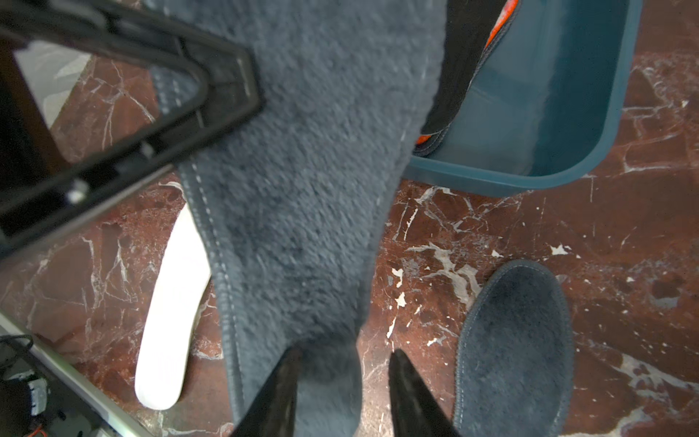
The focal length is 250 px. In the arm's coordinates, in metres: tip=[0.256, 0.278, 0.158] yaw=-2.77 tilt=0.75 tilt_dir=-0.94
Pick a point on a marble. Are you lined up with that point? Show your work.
Marble: pixel (610, 229)
Spot straight below the gripper: (379, 318)
Gap right in the picture ≈ 0.199 m
Gap up in the picture ≈ 0.072 m
Picture right, in the arm's axes = (cos(yaw), sin(yaw)) = (cos(-2.77), sin(-2.77)) = (-0.932, -0.363)
Picture up, in the arm's axes = (-sin(yaw), cos(yaw)) = (0.363, -0.932)
Move = gap right × picture right + gap up × picture up = 0.199 × (-0.932, -0.363) + 0.072 × (0.363, -0.932) = (-0.159, -0.139) m
New position = tip + move = (0.256, 0.278) + (-0.159, -0.139) = (0.097, 0.139) m
Length of the move = √((-0.159)² + (-0.139)²) = 0.211 m
Lined up (within 0.02 m)? 0.211 ≥ 0.02, so no
